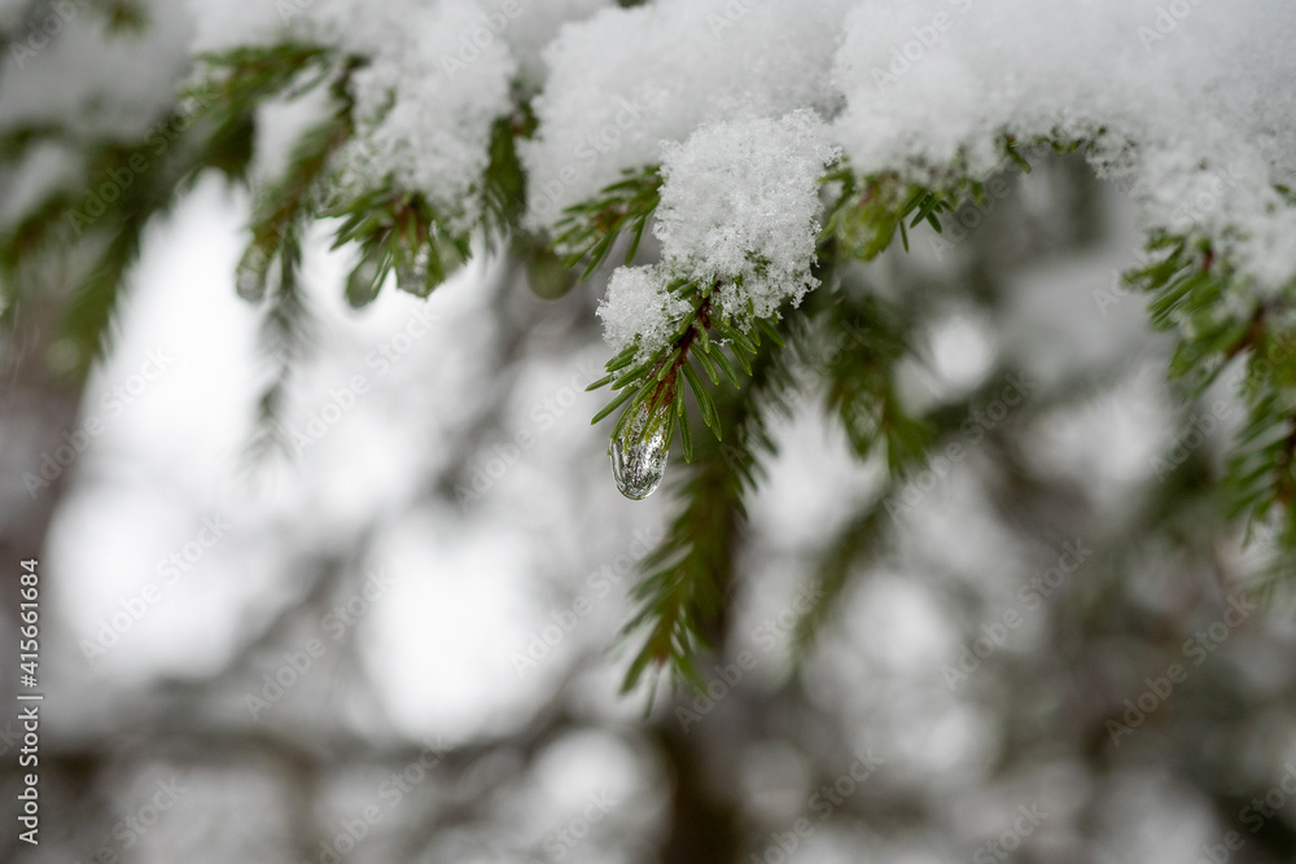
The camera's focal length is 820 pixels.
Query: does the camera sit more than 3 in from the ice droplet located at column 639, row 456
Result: yes
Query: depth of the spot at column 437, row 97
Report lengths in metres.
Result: 0.17
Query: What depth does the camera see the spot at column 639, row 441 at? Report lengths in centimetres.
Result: 13
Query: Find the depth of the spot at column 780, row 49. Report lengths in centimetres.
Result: 16
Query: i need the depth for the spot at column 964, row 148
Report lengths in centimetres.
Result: 13
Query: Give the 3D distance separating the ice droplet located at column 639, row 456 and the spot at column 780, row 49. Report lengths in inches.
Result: 4
